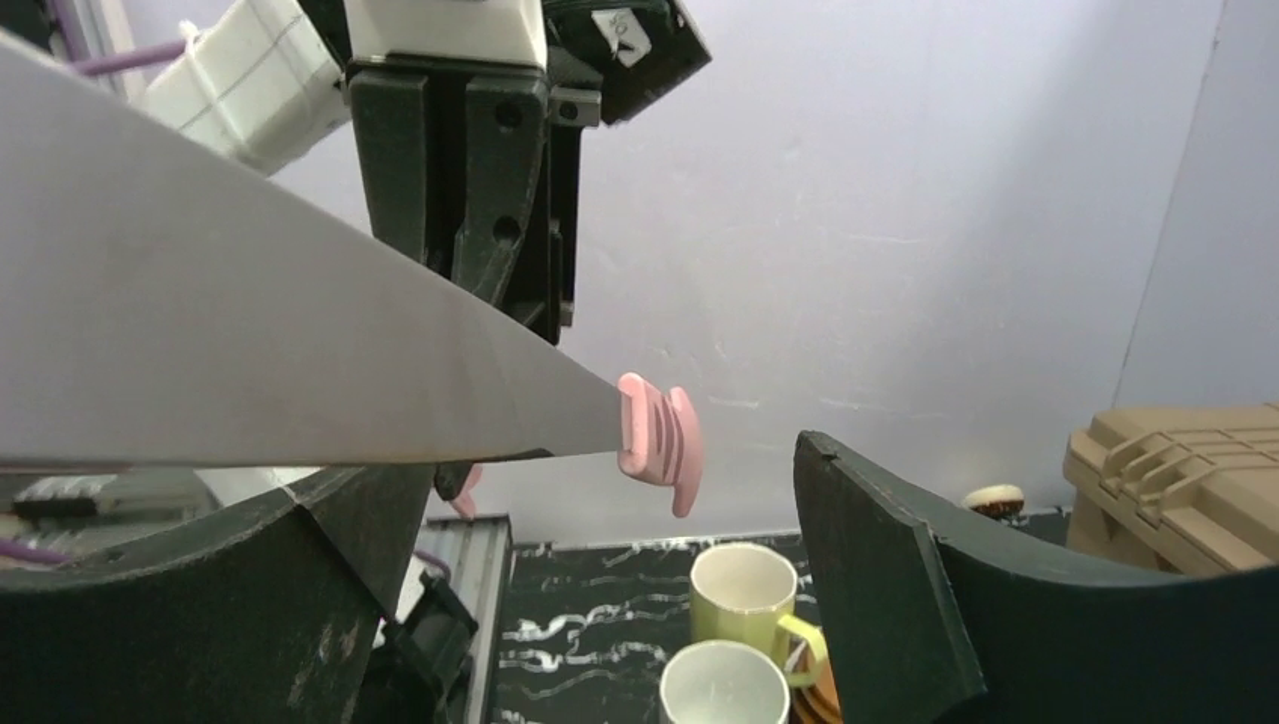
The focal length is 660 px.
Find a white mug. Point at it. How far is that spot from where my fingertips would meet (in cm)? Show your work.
Where the fingertips would meet: pixel (606, 446), depth ~ 14.9 cm
White mug: pixel (726, 685), depth ~ 44.8 cm
Ahead = object depth - fingertip depth = 44.8 - 14.9 = 29.9 cm
Right of the fingertips ~ 6.7 cm
Down from the fingertips ~ 20.0 cm
Total distance = sqrt(ahead**2 + right**2 + down**2) = sqrt(29.9**2 + 6.7**2 + 20.0**2) = 36.6 cm
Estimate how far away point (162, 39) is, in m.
0.561
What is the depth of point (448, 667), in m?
0.434
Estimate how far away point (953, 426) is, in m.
0.778
